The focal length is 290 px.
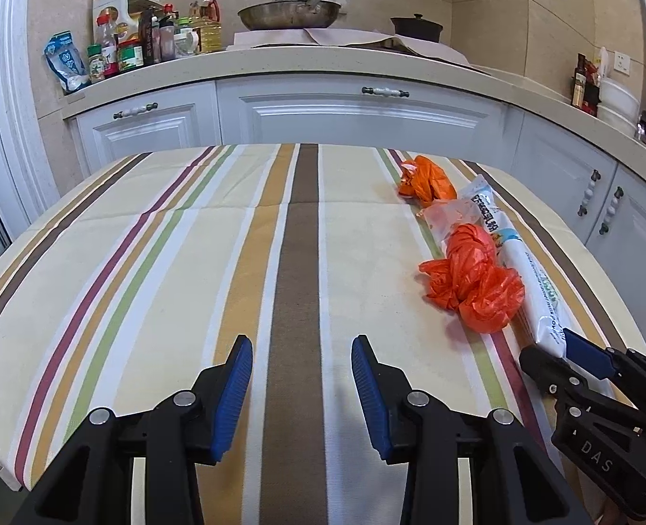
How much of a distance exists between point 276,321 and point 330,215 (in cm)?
13.4

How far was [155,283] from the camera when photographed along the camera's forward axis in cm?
19.9

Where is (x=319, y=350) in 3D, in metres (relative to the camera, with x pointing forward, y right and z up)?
(0.164, -0.002, -0.050)

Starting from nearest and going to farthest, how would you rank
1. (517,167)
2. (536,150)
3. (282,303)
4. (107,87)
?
(282,303) → (107,87) → (536,150) → (517,167)

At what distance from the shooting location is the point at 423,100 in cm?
63.3

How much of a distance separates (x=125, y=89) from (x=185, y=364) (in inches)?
26.62

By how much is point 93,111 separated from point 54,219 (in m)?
0.417

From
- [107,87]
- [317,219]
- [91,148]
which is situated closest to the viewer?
[317,219]

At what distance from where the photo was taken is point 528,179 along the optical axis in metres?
0.657

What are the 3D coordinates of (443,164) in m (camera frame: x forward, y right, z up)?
(0.429, 0.196, 0.159)

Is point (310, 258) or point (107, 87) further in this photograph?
point (107, 87)

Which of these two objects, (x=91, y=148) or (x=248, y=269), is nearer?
(x=248, y=269)

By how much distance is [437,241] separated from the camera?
25.4cm

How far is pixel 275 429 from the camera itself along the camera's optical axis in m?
0.125

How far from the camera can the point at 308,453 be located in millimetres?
117

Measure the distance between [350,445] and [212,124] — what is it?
2.243 ft

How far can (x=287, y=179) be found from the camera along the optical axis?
0.343 meters

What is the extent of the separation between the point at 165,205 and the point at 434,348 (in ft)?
0.990

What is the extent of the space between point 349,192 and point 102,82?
2.142ft

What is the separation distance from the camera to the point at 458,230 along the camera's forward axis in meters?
0.198

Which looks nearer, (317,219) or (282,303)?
(282,303)

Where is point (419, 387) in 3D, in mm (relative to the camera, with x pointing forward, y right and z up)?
(146, 54, -68)

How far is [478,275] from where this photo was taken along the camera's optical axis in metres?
0.166
